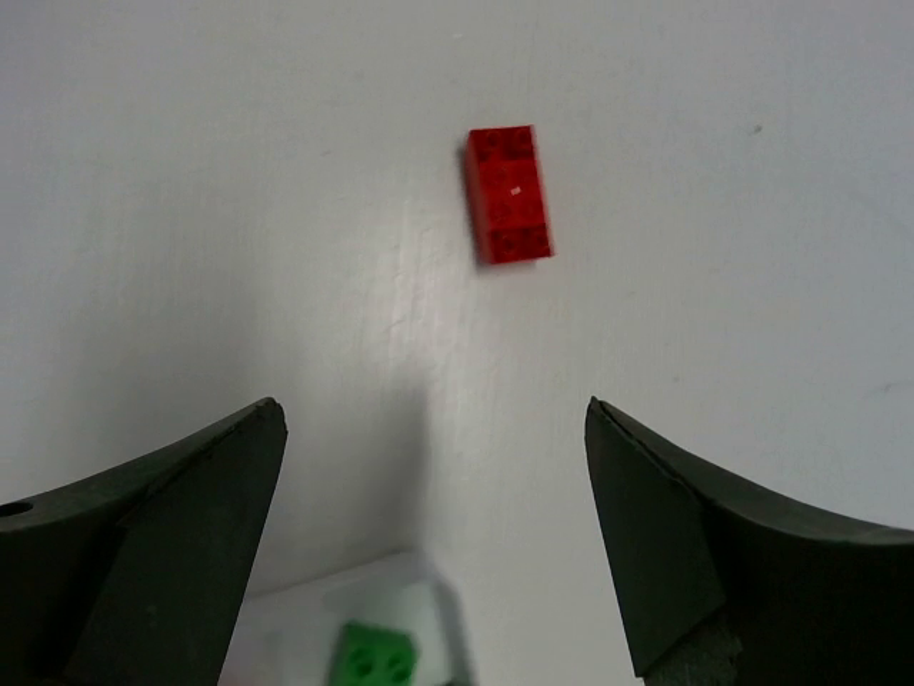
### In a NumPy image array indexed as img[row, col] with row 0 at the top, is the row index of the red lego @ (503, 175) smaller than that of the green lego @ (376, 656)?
yes

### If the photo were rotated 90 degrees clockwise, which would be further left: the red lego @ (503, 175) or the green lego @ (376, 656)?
the green lego

